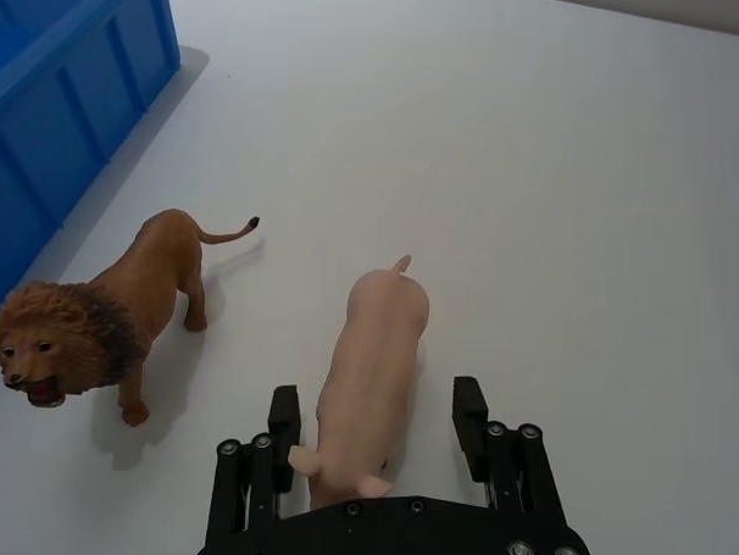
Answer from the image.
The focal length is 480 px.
<question>Estimate how far from the lens the brown lion near column 107, row 318 is. (in meters) Just the number.</question>
<answer>0.139</answer>
<question>Check if the box wall near column 71, row 116 is closer to camera than the pale pink pig near column 376, row 360.</question>
<answer>nope</answer>
<question>Which of pixel column 365, row 484 and pixel column 299, row 250 is at the greater distance from the camera?</question>
<answer>pixel column 299, row 250</answer>
<question>Quick one: depth of pixel column 378, row 359? (in meters) Just the number.</question>
<answer>0.156</answer>
<question>Out of pixel column 220, row 207 and pixel column 482, row 448, which one is the farther away?</question>
<answer>pixel column 220, row 207</answer>
<question>Pixel column 428, row 148 or pixel column 666, row 320: which one is nearer the camera?</question>
<answer>pixel column 666, row 320</answer>
